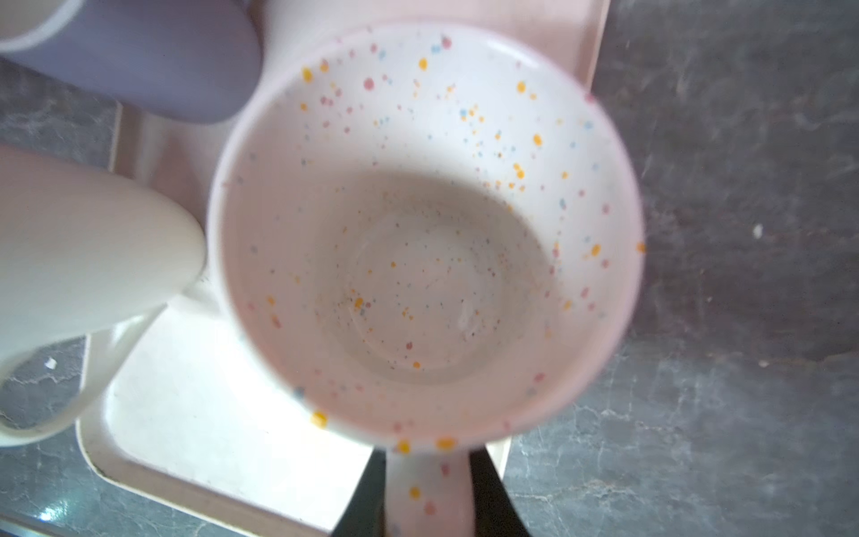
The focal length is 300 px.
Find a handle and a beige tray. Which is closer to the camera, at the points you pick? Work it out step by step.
Handle: pixel (427, 482), depth ≈ 6.3 cm
Beige tray: pixel (195, 433), depth ≈ 20.0 cm
Comparison: 6.3 < 20.0
Answer: handle
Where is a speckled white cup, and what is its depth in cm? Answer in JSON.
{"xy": [425, 124], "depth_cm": 9.0}
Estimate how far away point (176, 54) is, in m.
0.134
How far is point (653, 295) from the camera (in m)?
0.166
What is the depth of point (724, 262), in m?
0.161
